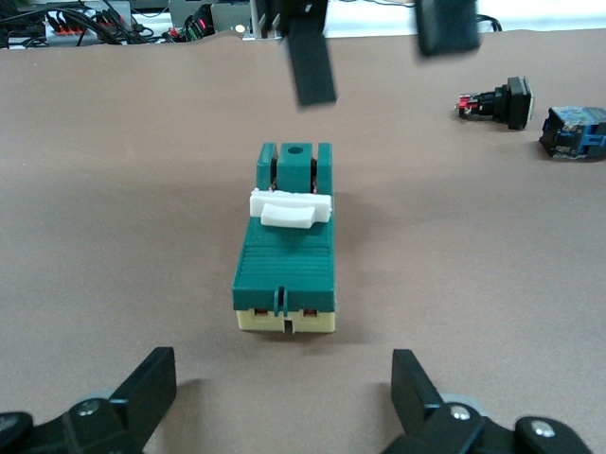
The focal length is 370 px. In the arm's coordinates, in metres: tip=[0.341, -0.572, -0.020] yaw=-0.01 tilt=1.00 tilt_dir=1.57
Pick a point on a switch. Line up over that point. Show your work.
Switch: pixel (286, 266)
Going straight down, the gripper lands at: (282, 369)
Offset right in the image ≈ 0.004 m
Offset up in the image ≈ 0.027 m
Image right, in the arm's axes = (cos(yaw), sin(yaw)) = (cos(-0.01), sin(-0.01)) = (1.000, -0.010)
Image up, in the arm's axes = (-sin(yaw), cos(yaw)) = (0.010, 1.000)
Move = offset right * image right + offset up * image up = 0.004 * (1.000, -0.010) + 0.027 * (0.010, 1.000) = (0.004, 0.027) m
Target = tip + move = (0.341, -0.572) + (0.004, 0.027) = (0.345, -0.545) m
Length of the move = sqrt(0.004^2 + 0.027^2) = 0.027 m
Already lined up (within 0.02 m)? 0.027 >= 0.02, so no
